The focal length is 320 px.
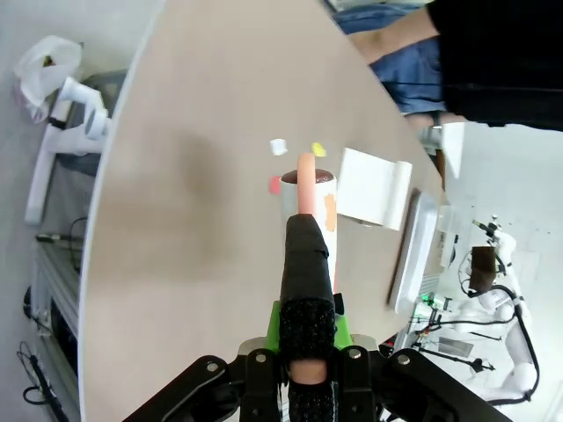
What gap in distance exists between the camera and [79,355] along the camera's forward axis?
21.0 cm

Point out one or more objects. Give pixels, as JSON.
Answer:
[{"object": "roll", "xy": [329, 237]}]

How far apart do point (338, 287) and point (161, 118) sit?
42.2 centimetres

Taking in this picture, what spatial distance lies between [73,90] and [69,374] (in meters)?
0.65

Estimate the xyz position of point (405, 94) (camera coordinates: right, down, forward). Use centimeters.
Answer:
(31.1, -30.3, 72.0)

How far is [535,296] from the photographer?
2.73 m

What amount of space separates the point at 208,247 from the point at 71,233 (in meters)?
0.84

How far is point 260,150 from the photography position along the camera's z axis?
0.34m

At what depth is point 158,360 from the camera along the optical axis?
274 mm

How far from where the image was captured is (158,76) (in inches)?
8.98

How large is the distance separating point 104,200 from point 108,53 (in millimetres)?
960

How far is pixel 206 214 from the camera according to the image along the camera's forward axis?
29.5 centimetres

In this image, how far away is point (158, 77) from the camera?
0.23 metres

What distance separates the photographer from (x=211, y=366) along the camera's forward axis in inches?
3.63

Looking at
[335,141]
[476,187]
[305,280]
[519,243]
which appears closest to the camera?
[305,280]

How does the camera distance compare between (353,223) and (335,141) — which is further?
(353,223)

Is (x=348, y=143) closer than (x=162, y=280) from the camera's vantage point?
No

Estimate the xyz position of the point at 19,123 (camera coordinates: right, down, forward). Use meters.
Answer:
(-0.767, -0.270, 0.681)
